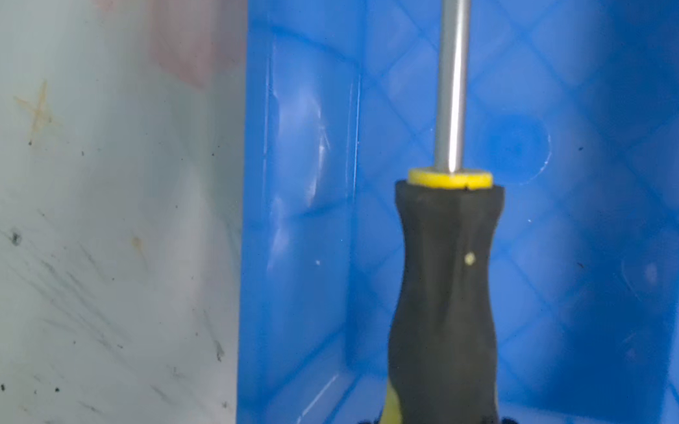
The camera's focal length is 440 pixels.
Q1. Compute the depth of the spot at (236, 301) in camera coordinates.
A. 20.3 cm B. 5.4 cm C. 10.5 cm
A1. A

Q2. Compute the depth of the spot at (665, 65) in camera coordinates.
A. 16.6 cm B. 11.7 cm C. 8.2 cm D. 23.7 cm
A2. B

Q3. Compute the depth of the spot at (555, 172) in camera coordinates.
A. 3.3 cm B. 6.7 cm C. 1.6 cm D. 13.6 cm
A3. D

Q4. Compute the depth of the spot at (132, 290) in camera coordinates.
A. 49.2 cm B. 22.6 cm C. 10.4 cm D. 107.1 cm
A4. B

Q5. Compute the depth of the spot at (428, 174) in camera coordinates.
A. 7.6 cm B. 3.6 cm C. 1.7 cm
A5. A

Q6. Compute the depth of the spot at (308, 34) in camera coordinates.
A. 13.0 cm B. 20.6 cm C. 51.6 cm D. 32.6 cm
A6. A

